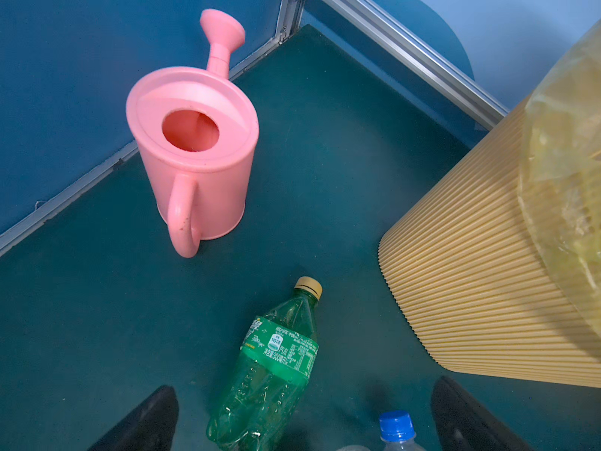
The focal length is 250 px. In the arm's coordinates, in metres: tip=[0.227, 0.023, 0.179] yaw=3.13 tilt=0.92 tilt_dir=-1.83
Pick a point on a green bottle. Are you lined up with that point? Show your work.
Green bottle: pixel (272, 374)
Spot straight below the gripper: (247, 378)
Offset right in the picture ~ 0.021 m
Offset up in the picture ~ 0.002 m
Picture right, in the arm's axes = (cos(yaw), sin(yaw)) = (cos(3.13), sin(3.13)) = (-1.000, 0.012)
Picture up, in the arm's axes = (-sin(yaw), cos(yaw)) = (-0.012, -1.000)
Move = offset right * picture right + offset up * picture up = 0.021 * (-1.000, 0.012) + 0.002 * (-0.012, -1.000) = (-0.021, -0.002) m
Goal = tip + move = (0.227, 0.023) + (-0.021, -0.002) = (0.206, 0.021) m
Distance to move = sqrt((-0.021)**2 + (-0.002)**2) = 0.021 m
Lined up (within 0.02 m)? 0.021 >= 0.02, so no
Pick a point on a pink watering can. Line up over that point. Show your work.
Pink watering can: pixel (195, 156)
Spot straight below the gripper: (247, 378)
Offset right in the picture ~ -0.059 m
Offset up in the picture ~ 0.133 m
Picture right, in the arm's axes = (cos(yaw), sin(yaw)) = (cos(3.13), sin(3.13)) = (-1.000, 0.012)
Picture up, in the arm's axes = (-sin(yaw), cos(yaw)) = (-0.012, -1.000)
Move = offset right * picture right + offset up * picture up = -0.059 * (-1.000, 0.012) + 0.133 * (-0.012, -1.000) = (0.057, -0.134) m
Goal = tip + move = (0.227, 0.023) + (0.057, -0.134) = (0.284, -0.111) m
Distance to move = sqrt(0.057**2 + (-0.134)**2) = 0.146 m
Already lined up (within 0.02 m)? 0.146 >= 0.02, so no
